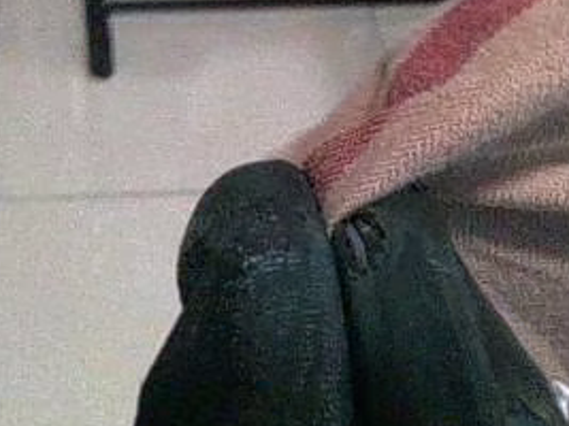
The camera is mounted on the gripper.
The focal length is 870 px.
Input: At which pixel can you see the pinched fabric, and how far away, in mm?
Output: [559, 165], 95mm
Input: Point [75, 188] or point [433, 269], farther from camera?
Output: Point [75, 188]
